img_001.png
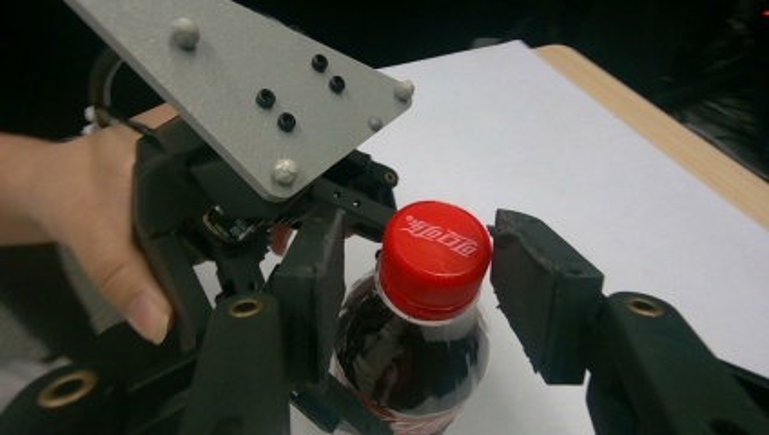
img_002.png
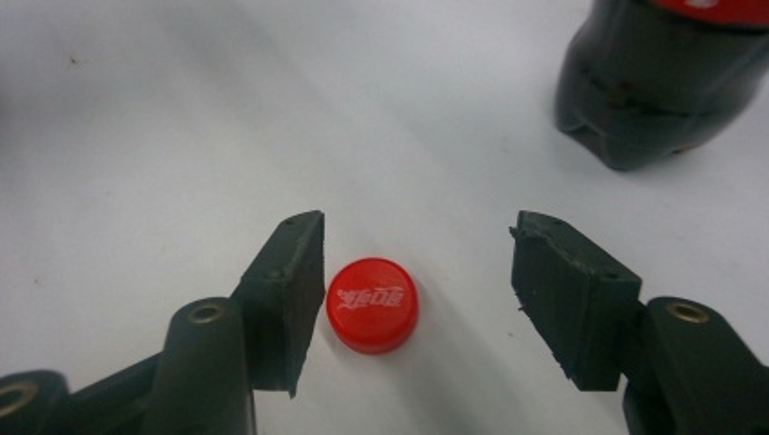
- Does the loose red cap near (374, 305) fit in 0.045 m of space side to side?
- yep
